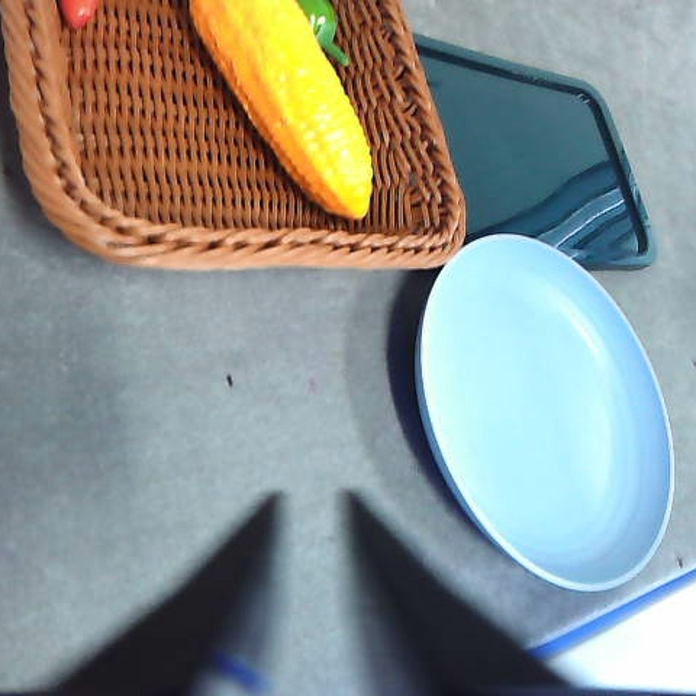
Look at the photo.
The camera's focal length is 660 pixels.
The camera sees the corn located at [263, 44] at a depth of 29.9cm.
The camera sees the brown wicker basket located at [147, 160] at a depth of 29.6cm.
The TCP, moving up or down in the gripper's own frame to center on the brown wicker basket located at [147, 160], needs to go 4.7cm up.
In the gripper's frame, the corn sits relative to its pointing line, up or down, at 9.5cm up.
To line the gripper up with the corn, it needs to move 2.4cm to the left.
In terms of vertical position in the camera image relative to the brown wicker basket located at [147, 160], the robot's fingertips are further down.
